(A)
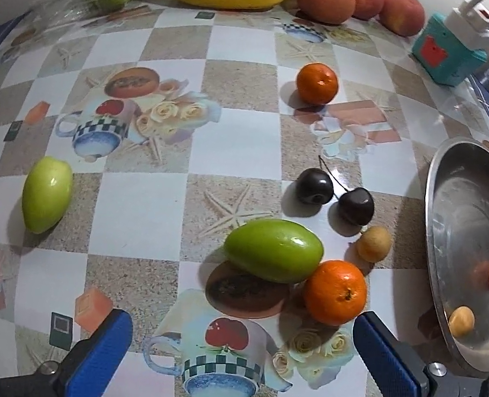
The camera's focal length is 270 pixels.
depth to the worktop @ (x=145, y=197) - 0.177 m
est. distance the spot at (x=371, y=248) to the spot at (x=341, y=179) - 0.061 m
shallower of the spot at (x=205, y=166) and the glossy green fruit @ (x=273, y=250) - The glossy green fruit @ (x=273, y=250)
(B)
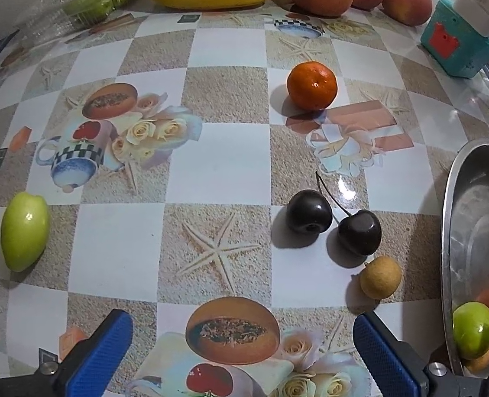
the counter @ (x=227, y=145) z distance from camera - 0.179 m
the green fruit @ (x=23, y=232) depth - 0.125 m
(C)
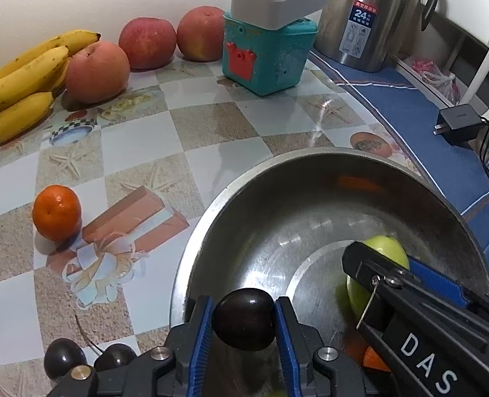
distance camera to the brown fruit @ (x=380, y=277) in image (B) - 0.128 m
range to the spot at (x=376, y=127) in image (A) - 0.221 m
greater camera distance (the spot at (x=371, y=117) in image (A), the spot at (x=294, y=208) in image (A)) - The spot at (x=371, y=117) in image (A)
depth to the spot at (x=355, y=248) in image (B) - 0.144 m
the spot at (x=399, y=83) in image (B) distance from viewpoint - 0.211 m
